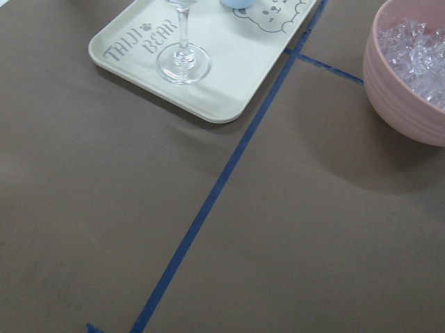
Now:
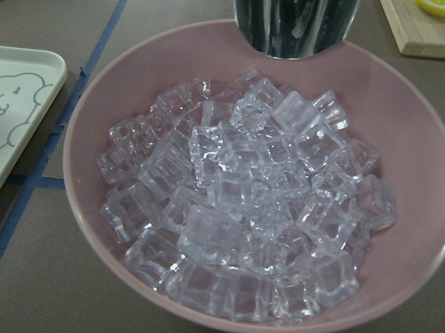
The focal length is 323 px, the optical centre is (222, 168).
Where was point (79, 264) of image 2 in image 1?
[321, 102]
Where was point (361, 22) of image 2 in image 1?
out of view
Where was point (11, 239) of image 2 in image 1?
[286, 79]
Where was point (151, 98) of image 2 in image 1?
[393, 25]
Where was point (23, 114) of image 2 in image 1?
[289, 16]
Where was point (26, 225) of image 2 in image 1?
[293, 75]
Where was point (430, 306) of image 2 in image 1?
out of view
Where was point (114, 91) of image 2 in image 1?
[386, 14]
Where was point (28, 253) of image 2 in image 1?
[295, 88]
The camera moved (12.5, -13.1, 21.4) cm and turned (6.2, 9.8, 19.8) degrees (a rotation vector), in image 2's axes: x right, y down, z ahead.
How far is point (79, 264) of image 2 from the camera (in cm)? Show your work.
Match in image 1: (321, 102)
Lens distortion: small
Without the rotation = (321, 102) rotated by (-6.2, -9.8, -19.8) degrees = (242, 120)
Parallax in x = 242 - 79 = 163 px
Pixels from centre = 242 - 222 = 20 px
Depth = (focal length · move right - pixels from centre · move ahead) / parallax = (323 · 12.5 - 20 · 21.4) / 163 = (4037.5 - 428) / 163 = 3609.5 / 163 = 22.1 cm
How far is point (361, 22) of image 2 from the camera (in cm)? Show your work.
Match in image 1: out of view, so can't triangulate
Estimated depth ≈ 40.9 cm
